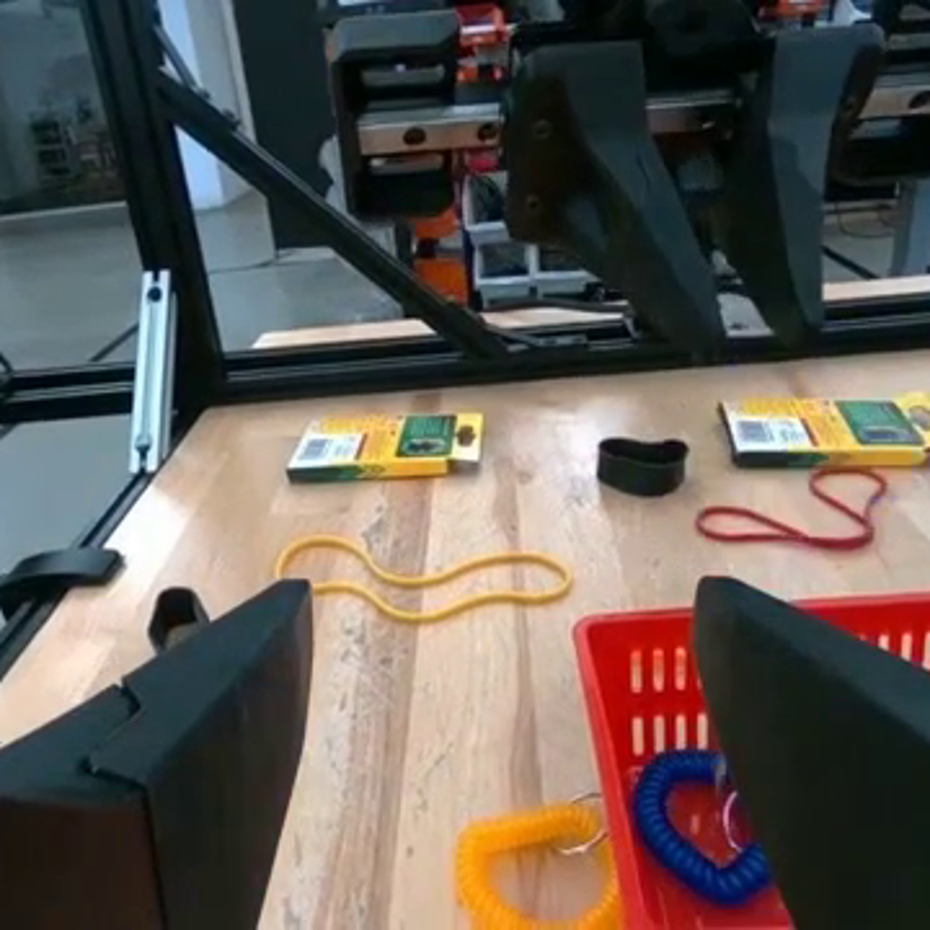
To be in line with the yellow coil at (561, 825), the fingertips should slide 1.3 inches to the right.
Seen from the gripper's frame, the fingertips reach the blue coil at (729, 882) by moving 3.0 inches to the right, 5.3 inches down and 3.2 inches forward.
In the wrist camera frame, the gripper points at the yellow coil at (561, 825) by going down.
Moving straight along its axis, the tool tip reaches the level of the yellow coil at (561, 825) after 4.3 inches.
